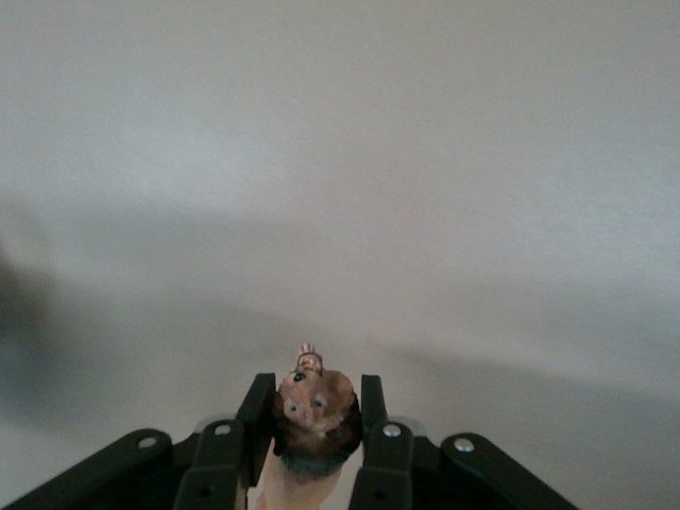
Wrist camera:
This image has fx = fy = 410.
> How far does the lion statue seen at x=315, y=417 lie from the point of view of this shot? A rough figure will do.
13 centimetres.
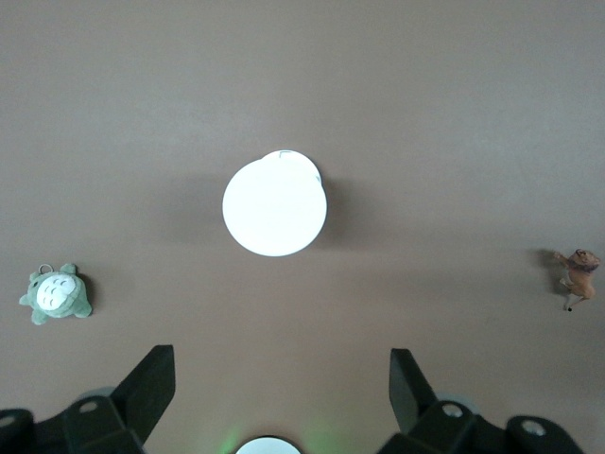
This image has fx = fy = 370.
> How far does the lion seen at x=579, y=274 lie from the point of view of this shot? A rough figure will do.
59 centimetres.
